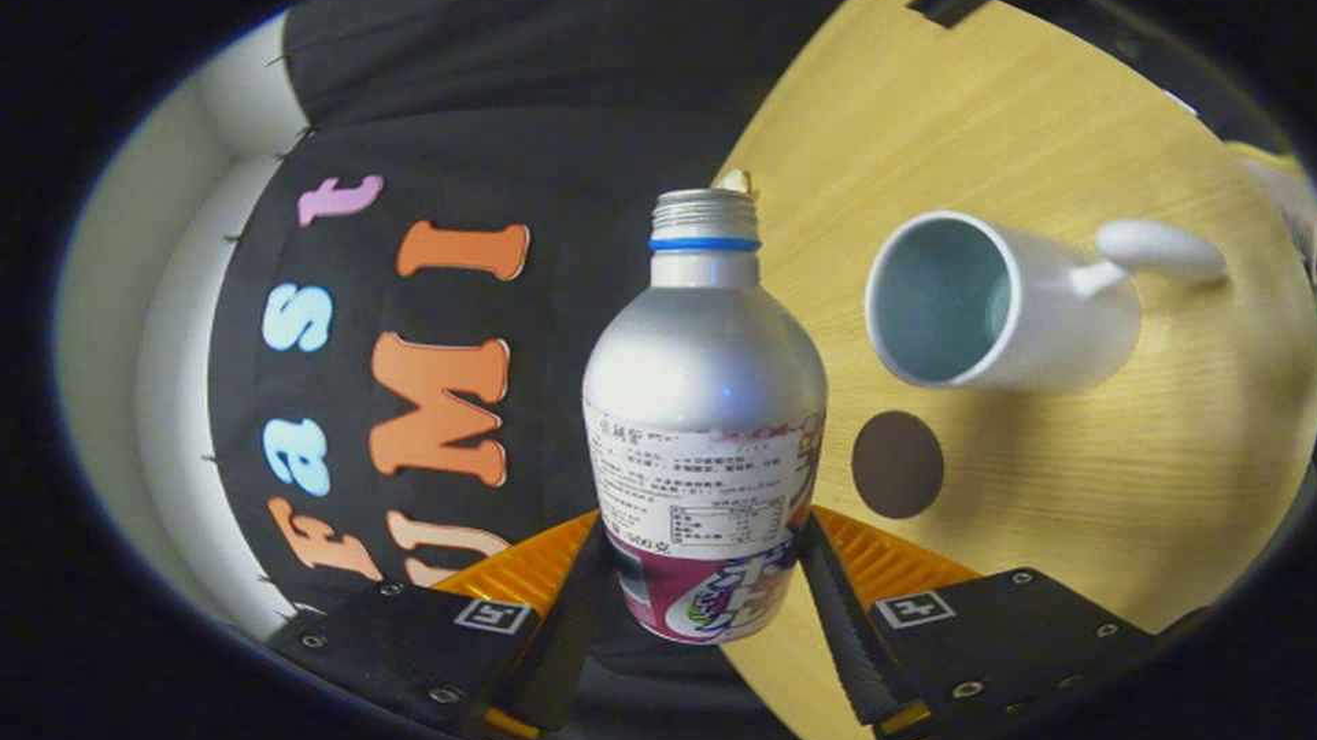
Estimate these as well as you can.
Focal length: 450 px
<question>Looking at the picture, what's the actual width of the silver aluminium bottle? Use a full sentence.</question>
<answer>For the silver aluminium bottle, the width is 5.9 cm.</answer>
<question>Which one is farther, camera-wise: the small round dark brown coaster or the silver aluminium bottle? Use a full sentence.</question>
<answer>Of the two, the small round dark brown coaster and the silver aluminium bottle, the farther is the small round dark brown coaster.</answer>
